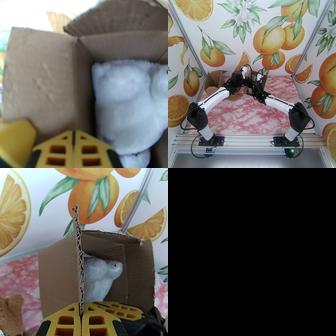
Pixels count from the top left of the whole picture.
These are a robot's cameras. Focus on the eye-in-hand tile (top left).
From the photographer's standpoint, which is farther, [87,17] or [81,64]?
[81,64]

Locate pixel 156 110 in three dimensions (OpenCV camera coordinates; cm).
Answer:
(7.8, 2.9, 10.6)

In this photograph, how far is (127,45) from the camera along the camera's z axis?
0.12 meters

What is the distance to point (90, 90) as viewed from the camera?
0.454ft

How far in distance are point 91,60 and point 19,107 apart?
107 millimetres

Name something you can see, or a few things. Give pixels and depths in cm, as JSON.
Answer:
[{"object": "toy", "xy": [137, 100], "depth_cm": 10.6}]

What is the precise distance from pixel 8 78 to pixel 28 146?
0.165 ft

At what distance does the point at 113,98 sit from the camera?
4.39 inches

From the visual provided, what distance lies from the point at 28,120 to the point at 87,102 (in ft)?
0.22

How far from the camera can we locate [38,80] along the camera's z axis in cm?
8.9

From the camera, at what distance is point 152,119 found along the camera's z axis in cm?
10.8

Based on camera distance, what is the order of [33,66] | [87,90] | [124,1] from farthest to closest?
[87,90] → [33,66] → [124,1]

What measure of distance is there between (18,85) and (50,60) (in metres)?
0.03

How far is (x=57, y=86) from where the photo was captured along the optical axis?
3.86 inches

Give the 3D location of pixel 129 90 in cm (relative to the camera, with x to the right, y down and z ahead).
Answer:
(4.2, 0.6, 10.4)

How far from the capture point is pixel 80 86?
0.387 feet

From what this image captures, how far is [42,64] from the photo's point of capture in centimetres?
9.2
